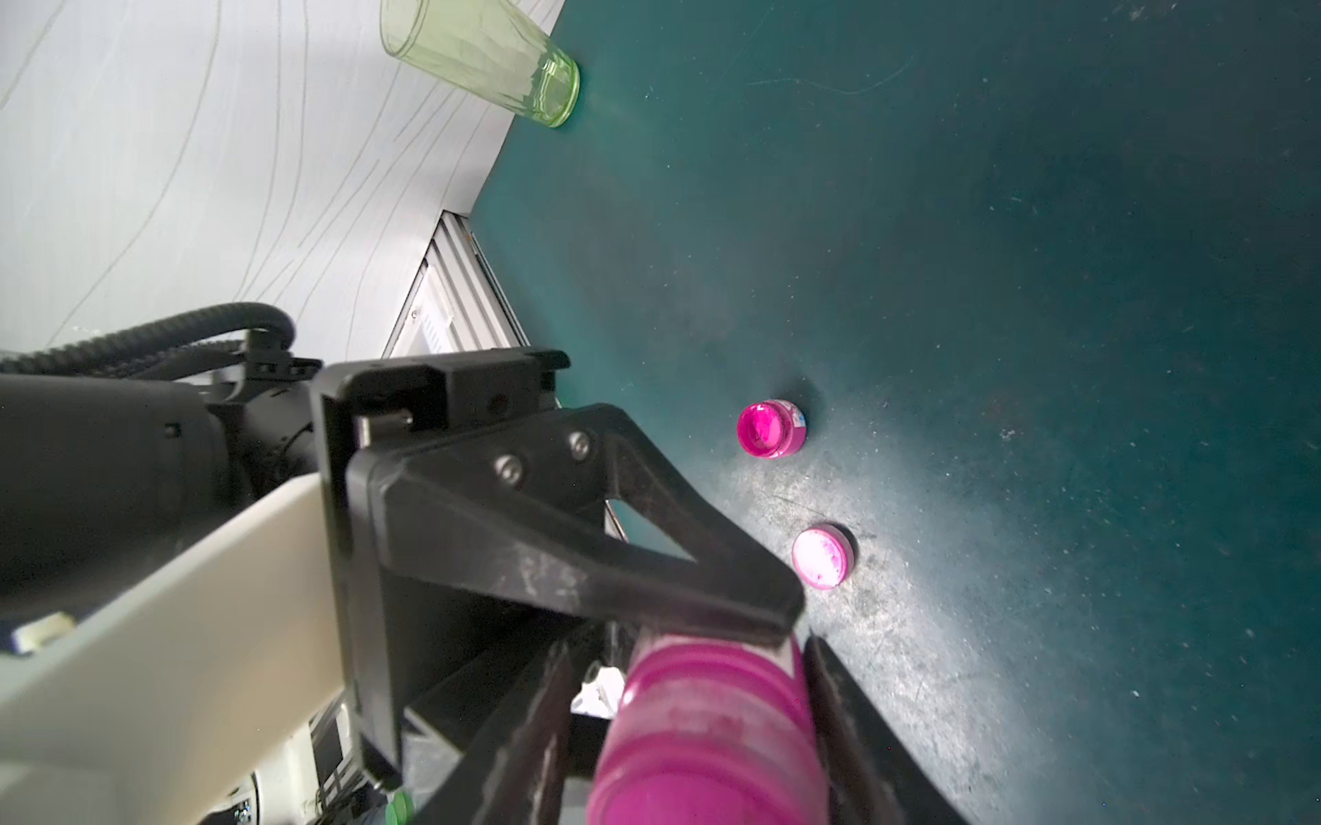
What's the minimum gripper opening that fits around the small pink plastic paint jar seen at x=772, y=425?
4.0 centimeters.

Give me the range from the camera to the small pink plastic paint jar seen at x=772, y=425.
26.8 centimeters.

